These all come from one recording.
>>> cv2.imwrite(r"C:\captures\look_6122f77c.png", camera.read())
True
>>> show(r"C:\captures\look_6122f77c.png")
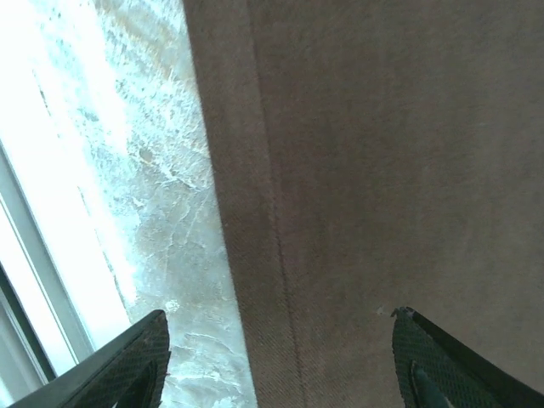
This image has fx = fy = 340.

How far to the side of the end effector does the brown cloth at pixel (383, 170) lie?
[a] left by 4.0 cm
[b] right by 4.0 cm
[b]
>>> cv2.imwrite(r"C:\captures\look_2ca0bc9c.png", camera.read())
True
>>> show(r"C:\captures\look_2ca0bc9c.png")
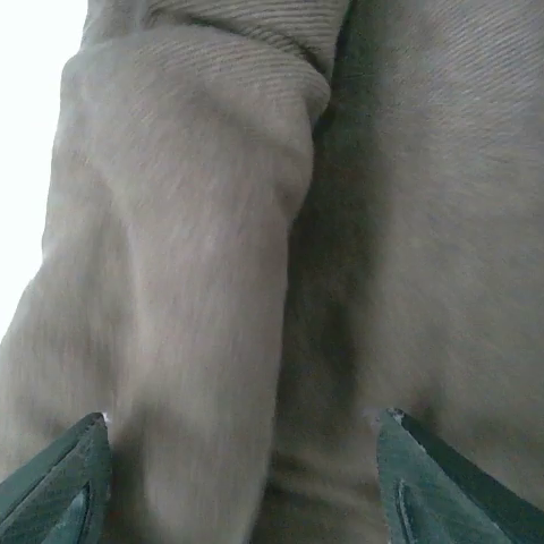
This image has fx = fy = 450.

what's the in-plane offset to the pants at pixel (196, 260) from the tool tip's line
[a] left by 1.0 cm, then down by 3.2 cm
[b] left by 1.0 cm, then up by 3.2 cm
[b]
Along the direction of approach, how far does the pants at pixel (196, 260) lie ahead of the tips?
2.1 cm.
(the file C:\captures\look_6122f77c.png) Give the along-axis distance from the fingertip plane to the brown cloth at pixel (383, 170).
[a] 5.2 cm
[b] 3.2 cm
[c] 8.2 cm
[a]
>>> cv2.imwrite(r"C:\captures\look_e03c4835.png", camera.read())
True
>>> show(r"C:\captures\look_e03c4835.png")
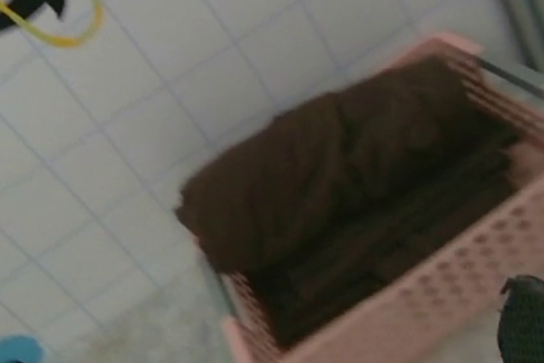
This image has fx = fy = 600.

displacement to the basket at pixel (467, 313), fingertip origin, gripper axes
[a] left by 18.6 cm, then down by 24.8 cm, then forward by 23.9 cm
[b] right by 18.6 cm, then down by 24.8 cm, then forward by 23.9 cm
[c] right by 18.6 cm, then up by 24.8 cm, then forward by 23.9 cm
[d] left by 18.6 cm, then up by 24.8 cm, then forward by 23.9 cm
[b]
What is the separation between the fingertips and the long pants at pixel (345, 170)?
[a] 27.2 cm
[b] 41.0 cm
[b]
